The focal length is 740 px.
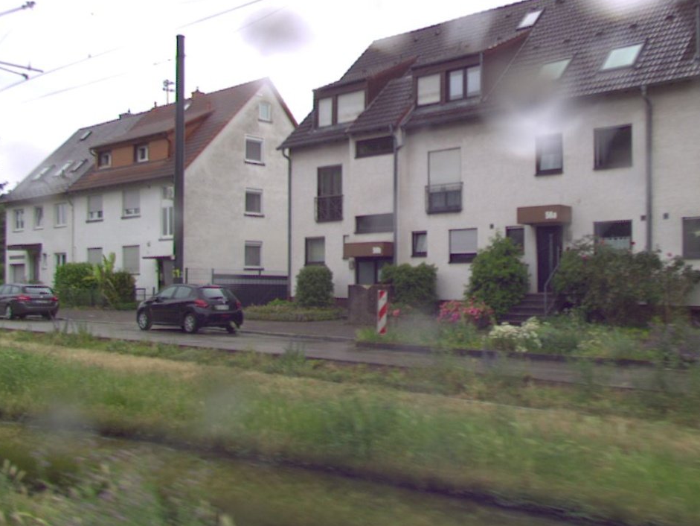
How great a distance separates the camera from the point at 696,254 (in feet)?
64.1

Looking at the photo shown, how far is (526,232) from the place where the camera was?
76.3ft

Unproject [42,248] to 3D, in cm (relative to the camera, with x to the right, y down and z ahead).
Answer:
(-1859, -88, 4714)

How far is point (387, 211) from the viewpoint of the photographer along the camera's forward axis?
2677 centimetres

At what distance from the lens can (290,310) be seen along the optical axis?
28371 mm

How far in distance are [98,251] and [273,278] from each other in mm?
13094

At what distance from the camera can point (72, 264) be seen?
146ft

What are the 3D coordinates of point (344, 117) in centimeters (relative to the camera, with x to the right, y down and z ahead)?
(-15, -564, 2975)

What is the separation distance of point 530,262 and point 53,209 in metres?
33.2

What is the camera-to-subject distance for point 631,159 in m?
20.8

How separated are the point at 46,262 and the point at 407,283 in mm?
30197

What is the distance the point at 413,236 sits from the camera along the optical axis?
26.7 metres

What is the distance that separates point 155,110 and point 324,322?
86.4ft

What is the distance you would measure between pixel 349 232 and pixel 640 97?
11.9 m

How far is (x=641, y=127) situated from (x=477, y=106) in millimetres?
5877

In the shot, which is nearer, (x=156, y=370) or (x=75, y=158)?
(x=156, y=370)

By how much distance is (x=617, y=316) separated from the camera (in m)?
19.3

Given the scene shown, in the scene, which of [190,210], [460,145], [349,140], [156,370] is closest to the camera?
[156,370]

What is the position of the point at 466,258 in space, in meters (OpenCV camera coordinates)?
(3.98, -0.13, 24.99)

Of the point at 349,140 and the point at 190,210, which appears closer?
the point at 349,140

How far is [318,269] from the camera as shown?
28.3 metres

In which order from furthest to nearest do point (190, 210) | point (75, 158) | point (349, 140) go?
point (75, 158)
point (190, 210)
point (349, 140)

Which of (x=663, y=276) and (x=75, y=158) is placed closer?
(x=663, y=276)
